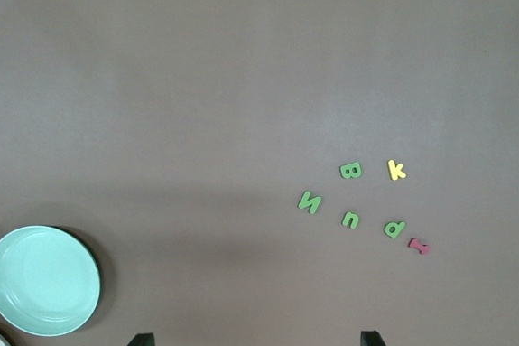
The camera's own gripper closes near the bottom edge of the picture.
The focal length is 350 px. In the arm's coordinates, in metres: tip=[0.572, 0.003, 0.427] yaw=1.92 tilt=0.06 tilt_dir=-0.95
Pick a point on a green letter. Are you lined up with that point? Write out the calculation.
Green letter: pixel (304, 203)
Spot straight below the gripper: (286, 211)
Gap right in the picture ≈ 0.031 m
Gap up in the picture ≈ 0.014 m
Picture right, in the arm's axes = (cos(yaw), sin(yaw)) = (cos(1.92), sin(1.92)) = (-0.342, 0.940)
Picture up, in the arm's axes = (-sin(yaw), cos(yaw)) = (-0.940, -0.342)
Move = gap right × picture right + gap up × picture up = 0.031 × (-0.342, 0.940) + 0.014 × (-0.940, -0.342) = (-0.024, 0.024) m
New position = tip + move = (0.572, 0.003) + (-0.024, 0.024) = (0.548, 0.027) m
Length of the move = √((-0.024)² + 0.024²) = 0.034 m
Lined up (within 0.02 m)? 0.034 ≥ 0.02, so no
